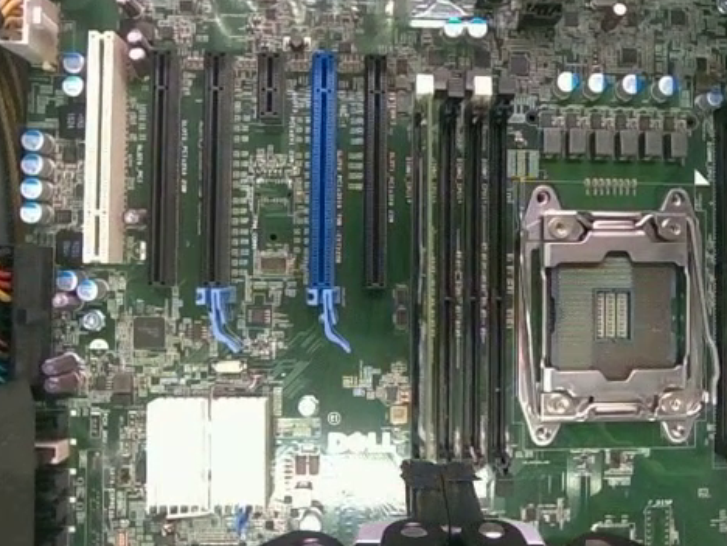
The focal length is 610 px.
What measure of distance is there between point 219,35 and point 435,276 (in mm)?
128

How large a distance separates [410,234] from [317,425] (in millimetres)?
84

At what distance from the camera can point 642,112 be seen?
241 mm

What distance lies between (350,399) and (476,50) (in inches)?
5.84

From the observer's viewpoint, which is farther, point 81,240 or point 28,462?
point 81,240

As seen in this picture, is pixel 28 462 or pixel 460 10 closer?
pixel 28 462

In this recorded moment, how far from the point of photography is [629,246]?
0.234 m

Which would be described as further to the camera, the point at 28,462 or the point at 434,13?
the point at 434,13

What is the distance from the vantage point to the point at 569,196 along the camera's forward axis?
9.50 inches

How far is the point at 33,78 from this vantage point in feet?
0.803

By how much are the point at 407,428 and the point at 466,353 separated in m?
0.038

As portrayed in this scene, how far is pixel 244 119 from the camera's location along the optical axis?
9.61 inches

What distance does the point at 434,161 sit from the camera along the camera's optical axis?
0.240 m

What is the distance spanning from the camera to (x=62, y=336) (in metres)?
0.246

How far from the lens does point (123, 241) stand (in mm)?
243

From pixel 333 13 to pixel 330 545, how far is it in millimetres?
205

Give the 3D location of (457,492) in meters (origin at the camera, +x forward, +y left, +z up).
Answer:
(0.130, -0.020, -0.047)

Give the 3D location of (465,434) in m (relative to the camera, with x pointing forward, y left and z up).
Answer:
(0.241, -0.040, -0.064)

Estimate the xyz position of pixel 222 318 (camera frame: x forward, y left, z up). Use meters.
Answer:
(0.235, 0.052, -0.017)

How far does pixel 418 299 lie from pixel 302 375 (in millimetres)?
55

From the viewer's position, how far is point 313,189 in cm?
23.8
